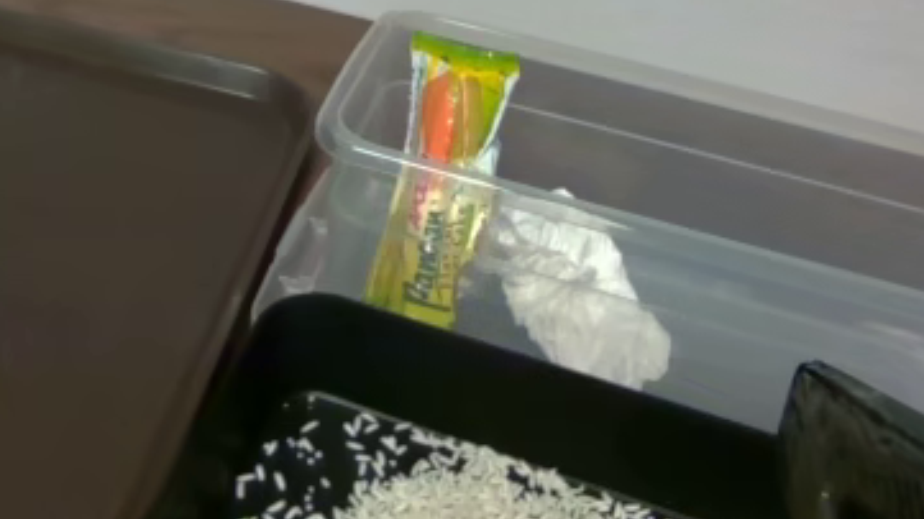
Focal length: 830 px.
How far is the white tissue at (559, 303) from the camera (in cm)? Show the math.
Physical size ≈ 4.6 cm
Edge pixels: (522, 325), (624, 265)
Size in pixels = √((624 − 522)² + (325 − 265)²) = 118 px
Distance from the camera = focal length × physical size / size in pixels = 830 × 4.6 / 118 = 32.4 cm
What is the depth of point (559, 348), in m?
0.325
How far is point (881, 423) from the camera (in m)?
0.078
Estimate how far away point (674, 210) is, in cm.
41.4
